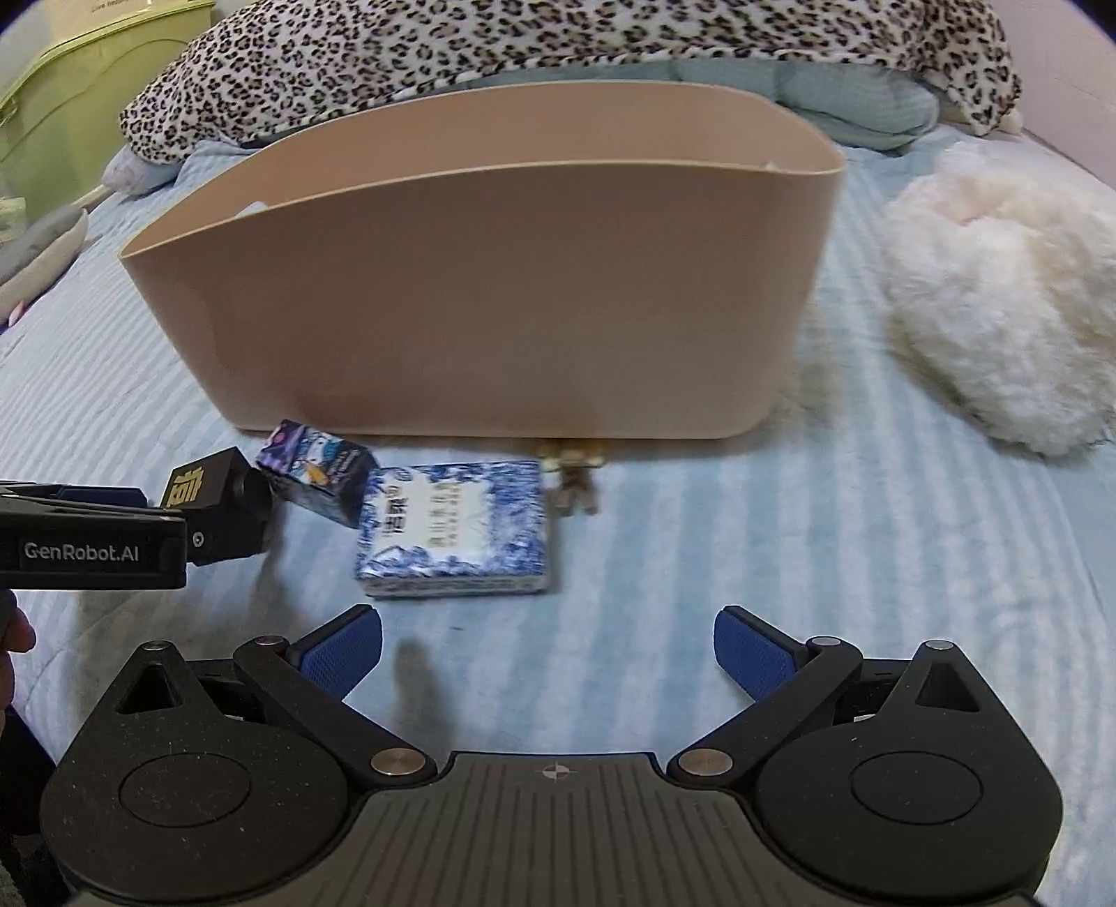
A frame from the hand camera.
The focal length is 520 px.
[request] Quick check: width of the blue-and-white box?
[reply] 6.3 cm
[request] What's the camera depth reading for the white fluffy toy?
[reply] 16.8 cm
